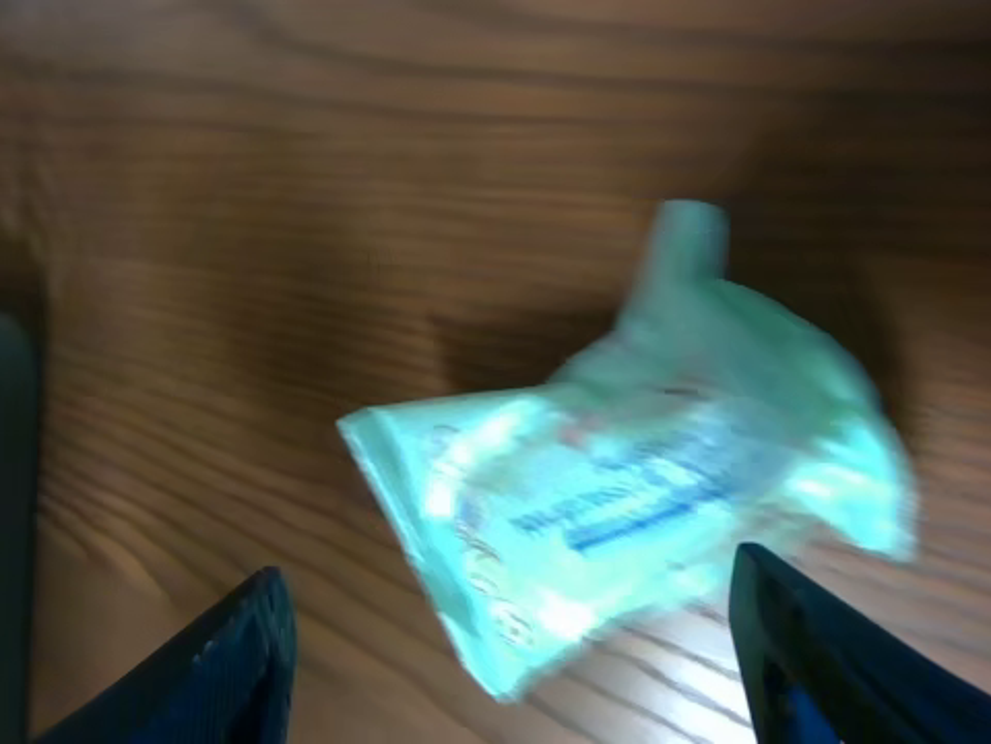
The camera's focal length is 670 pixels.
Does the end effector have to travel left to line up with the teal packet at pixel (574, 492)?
no
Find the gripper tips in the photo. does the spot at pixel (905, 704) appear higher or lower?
lower
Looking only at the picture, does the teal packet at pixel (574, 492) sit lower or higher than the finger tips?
higher
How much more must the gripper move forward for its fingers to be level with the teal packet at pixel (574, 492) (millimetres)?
46
